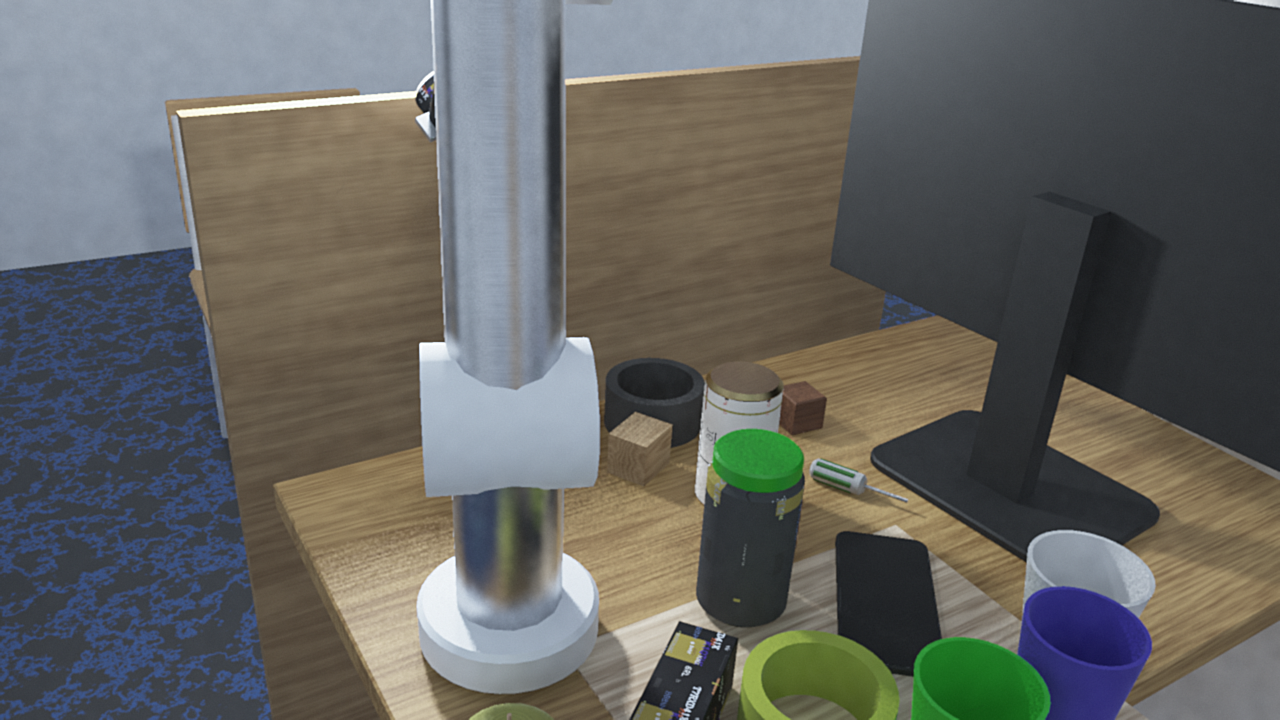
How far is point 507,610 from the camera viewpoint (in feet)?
2.295

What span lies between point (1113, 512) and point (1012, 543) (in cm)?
11.9

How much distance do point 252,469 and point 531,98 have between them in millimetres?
626

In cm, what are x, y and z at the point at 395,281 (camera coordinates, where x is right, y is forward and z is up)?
(-24.6, 103.8, 7.9)

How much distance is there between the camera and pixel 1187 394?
0.799 m

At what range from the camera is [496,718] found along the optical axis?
597 millimetres

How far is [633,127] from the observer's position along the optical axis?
1.109m

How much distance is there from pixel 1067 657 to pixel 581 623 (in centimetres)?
31.2

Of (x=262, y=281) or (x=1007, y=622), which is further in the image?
(x=262, y=281)

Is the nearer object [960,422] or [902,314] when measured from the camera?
[960,422]

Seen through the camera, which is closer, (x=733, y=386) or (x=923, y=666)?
(x=923, y=666)

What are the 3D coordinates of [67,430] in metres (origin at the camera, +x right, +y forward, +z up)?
(-1.448, 2.614, -0.178)

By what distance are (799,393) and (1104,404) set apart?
0.355 m

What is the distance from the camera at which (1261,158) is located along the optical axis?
0.715 metres

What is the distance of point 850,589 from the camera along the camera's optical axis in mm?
806

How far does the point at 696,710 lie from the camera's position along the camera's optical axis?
63.8 cm

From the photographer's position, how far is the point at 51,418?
8.728 feet
